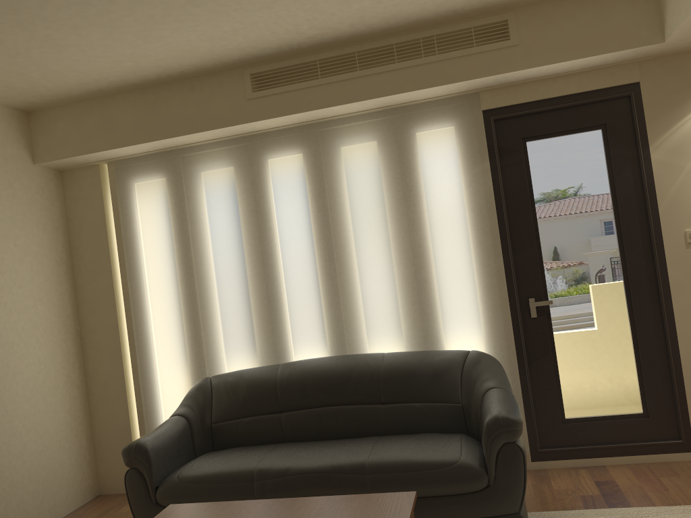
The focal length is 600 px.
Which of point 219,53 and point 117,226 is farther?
point 117,226

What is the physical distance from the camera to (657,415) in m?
3.90

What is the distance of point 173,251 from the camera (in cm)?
458

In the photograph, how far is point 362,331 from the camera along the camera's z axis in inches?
168

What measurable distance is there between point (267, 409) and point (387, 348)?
0.93m

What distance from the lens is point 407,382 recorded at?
3.78 metres

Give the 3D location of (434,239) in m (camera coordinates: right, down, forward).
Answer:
(0.62, -0.13, 4.16)

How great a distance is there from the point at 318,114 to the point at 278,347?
1.70 metres

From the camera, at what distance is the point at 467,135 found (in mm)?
4116

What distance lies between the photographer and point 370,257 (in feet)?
14.0

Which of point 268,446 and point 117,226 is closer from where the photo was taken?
point 268,446

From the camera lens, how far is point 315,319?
4.34 metres

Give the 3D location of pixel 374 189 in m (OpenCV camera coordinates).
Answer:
(0.21, -0.49, 4.25)

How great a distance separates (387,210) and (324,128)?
751mm

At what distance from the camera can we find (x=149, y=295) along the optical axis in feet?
15.2

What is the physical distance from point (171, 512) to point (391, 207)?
94.7 inches

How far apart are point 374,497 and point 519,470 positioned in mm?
882

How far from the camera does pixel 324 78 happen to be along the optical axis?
403 cm

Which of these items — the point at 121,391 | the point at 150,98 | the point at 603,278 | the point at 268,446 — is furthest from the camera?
the point at 121,391

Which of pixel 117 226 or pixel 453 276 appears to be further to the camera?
pixel 117 226

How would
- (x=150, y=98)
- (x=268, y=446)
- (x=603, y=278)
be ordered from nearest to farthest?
1. (x=268, y=446)
2. (x=603, y=278)
3. (x=150, y=98)

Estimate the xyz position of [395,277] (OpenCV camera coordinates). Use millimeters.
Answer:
(350, 131, 4218)

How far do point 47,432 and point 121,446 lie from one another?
0.60 meters
